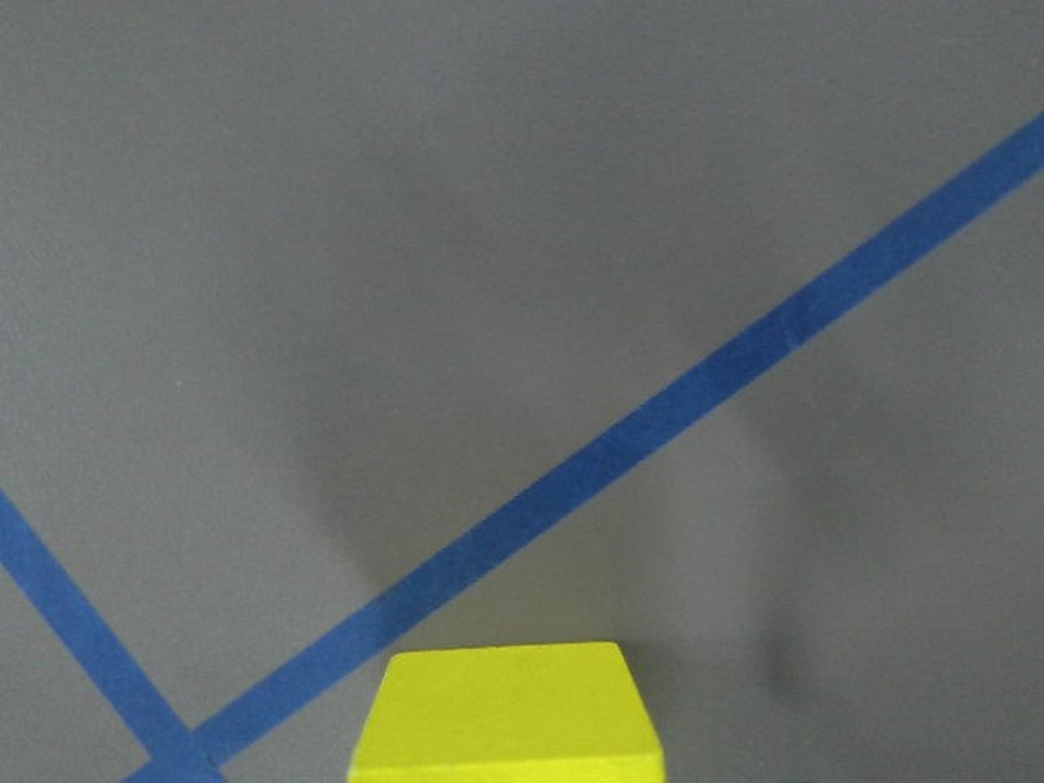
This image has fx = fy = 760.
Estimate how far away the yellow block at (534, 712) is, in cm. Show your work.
Physical span ≈ 4.9 cm
Endpoints: (371, 712), (645, 712)
Apparent span = 645 − 371 = 274 px
Distance = focal length × physical span ÷ apparent span = 760 × 4.9 ÷ 274 = 13.6 cm
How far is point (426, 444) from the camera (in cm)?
16.4
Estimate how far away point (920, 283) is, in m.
0.164
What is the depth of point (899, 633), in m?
0.169
